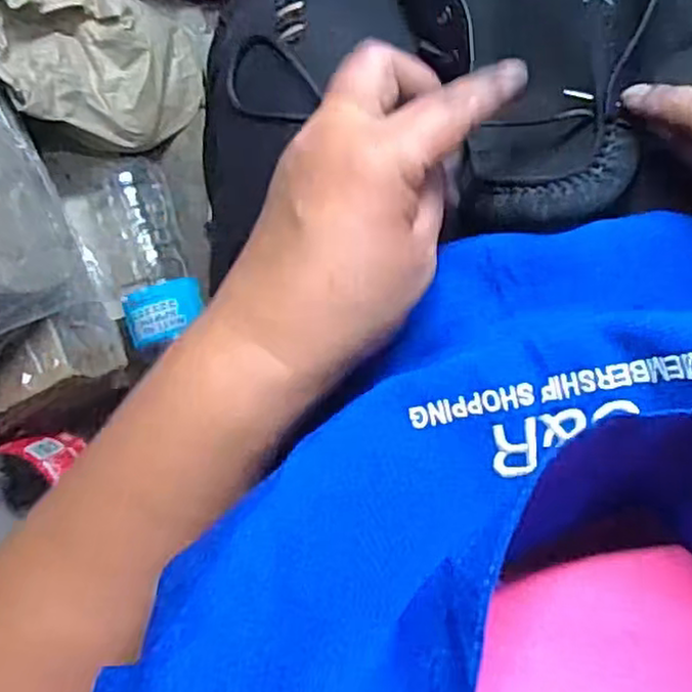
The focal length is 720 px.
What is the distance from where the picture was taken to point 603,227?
287 mm

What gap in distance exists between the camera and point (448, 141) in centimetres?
24.5

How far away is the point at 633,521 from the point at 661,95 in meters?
0.165

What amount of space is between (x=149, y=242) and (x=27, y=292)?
236 millimetres

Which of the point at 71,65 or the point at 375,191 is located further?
the point at 71,65

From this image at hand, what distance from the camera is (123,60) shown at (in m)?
0.678

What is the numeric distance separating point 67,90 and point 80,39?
0.051 metres

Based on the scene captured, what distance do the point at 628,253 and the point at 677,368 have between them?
0.112m

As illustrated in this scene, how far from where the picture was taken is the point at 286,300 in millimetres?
236

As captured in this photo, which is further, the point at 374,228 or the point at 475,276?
the point at 475,276

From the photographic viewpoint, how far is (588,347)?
199 mm

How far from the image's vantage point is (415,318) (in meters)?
0.289

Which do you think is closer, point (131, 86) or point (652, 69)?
point (652, 69)

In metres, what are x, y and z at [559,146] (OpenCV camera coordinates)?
(0.093, -0.086, 0.299)

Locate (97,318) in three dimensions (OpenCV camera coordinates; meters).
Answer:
(-0.206, -0.025, 0.630)

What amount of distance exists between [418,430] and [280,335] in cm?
5.4

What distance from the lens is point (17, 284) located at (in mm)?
515

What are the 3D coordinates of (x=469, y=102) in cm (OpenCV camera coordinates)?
(4.5, -8.8, 25.0)

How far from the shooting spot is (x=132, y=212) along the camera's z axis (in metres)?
0.733

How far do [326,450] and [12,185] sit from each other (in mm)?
436

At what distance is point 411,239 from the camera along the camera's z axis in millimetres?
246

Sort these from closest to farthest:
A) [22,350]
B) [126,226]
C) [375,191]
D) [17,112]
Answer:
[375,191] < [22,350] < [17,112] < [126,226]

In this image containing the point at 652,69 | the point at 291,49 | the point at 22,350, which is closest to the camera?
the point at 652,69
